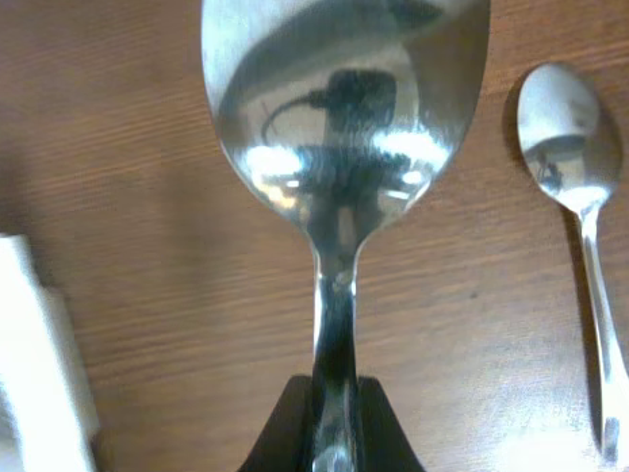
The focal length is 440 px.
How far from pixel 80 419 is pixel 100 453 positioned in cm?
2.4

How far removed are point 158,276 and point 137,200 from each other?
0.039 meters

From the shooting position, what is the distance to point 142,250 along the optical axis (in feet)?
0.735

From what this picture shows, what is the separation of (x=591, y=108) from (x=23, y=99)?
0.273 metres

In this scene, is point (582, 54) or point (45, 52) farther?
point (45, 52)

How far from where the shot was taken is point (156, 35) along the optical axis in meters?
0.214

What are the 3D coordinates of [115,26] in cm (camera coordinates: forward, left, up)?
(21.5, 9.6, 10.2)

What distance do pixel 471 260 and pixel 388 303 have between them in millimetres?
45

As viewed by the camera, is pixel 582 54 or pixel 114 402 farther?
pixel 114 402

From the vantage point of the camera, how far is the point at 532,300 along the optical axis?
0.679 ft

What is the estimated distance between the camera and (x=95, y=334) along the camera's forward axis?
23.1 cm

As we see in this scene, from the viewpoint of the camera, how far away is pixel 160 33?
21.3 centimetres

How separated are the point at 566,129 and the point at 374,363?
0.466 feet

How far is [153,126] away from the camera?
21.8 centimetres

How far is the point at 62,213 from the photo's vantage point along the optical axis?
0.742 ft

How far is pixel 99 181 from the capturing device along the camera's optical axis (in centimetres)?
22.3

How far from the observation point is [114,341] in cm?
23.0

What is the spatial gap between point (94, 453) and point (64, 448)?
0.067 feet

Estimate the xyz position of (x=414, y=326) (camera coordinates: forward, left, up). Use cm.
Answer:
(21.4, -4.9, -4.5)

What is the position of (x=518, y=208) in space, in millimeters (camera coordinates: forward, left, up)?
(203, -96, 13)
